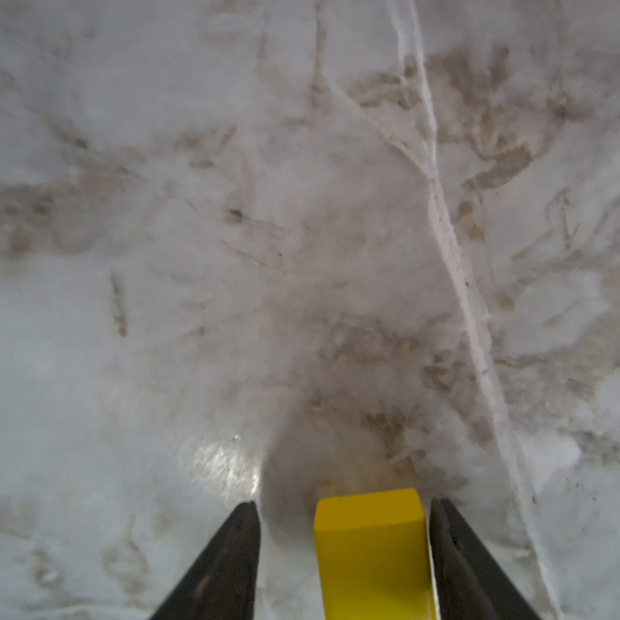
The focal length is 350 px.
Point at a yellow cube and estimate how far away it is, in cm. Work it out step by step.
Pixel: (372, 549)
Edges: (318, 565), (428, 553)
Size in pixels = sqrt((428 - 318)**2 + (565 - 553)**2) = 111 px
Real size ~ 2.9 cm
Depth = focal length * real size / size in pixels = 350 * 2.9 / 111 = 9.1 cm
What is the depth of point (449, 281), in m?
0.102
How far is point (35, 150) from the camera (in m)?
0.100
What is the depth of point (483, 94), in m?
0.098
